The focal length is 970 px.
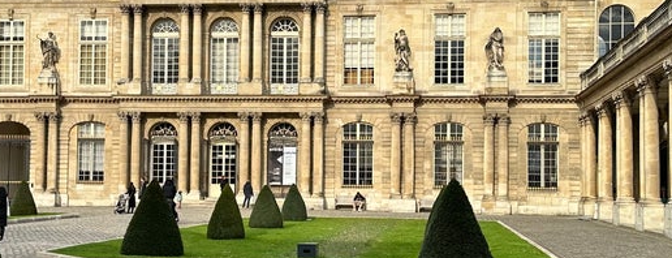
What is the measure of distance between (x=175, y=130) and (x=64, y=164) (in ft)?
18.3

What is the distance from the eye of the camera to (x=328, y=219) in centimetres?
3338

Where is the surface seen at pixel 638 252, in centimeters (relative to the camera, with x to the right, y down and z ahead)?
(651, 265, 2113)

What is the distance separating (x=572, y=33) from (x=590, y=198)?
25.2 ft

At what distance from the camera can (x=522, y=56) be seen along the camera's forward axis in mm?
43387

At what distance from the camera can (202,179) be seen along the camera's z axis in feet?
146

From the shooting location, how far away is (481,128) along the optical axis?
4340cm

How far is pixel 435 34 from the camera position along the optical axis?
144 ft

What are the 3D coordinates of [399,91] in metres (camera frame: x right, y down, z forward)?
(2.80, -1.65, 43.32)

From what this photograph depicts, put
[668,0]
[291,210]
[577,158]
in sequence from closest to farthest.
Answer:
[668,0] → [291,210] → [577,158]

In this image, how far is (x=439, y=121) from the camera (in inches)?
1715

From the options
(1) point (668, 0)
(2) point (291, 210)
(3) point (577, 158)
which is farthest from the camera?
(3) point (577, 158)

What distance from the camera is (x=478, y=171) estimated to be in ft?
143

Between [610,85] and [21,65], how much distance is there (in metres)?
26.7

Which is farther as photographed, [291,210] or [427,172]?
[427,172]

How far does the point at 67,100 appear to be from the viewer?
147 feet

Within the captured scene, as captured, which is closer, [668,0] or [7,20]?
[668,0]

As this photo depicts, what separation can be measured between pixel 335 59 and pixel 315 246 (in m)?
26.9

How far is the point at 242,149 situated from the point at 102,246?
77.5 feet

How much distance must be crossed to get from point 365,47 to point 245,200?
8.92 meters

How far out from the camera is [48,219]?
106 ft

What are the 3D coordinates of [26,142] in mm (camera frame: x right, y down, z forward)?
(-14750, 647, 45562)

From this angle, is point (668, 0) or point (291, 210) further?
point (291, 210)
